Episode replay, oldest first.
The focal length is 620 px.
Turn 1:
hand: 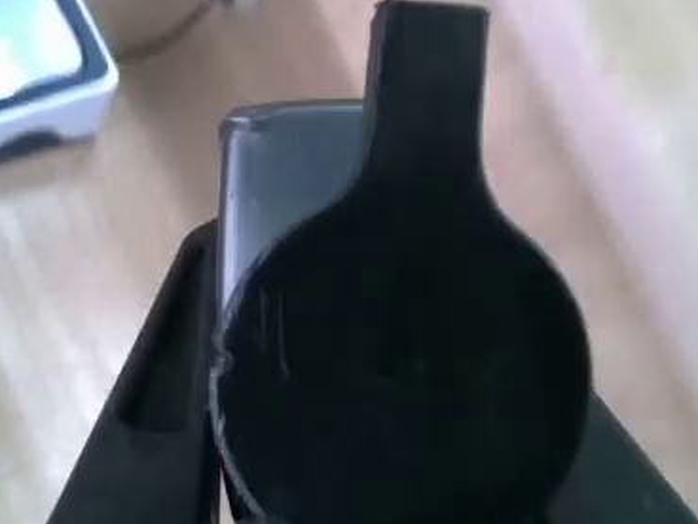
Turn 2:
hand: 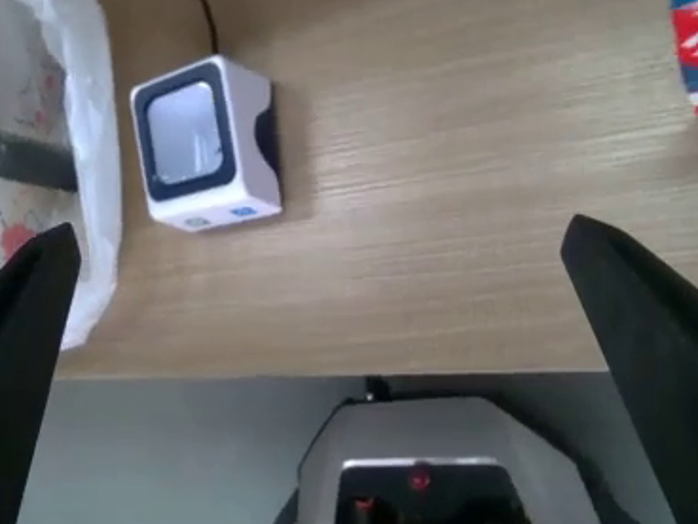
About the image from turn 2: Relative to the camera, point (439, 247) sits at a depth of 0.426 m.
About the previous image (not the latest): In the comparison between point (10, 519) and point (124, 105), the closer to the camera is point (10, 519).
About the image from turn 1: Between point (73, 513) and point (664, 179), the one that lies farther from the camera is point (664, 179).
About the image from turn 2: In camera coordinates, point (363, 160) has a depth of 0.454 m.
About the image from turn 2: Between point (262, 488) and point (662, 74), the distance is 1.160 m.
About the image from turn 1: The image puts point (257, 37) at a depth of 0.506 m.
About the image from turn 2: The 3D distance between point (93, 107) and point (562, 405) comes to 0.886 m.
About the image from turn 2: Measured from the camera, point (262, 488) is 1.307 m away.
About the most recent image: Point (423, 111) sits 0.438 m from the camera.
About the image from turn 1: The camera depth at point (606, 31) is 0.249 m.
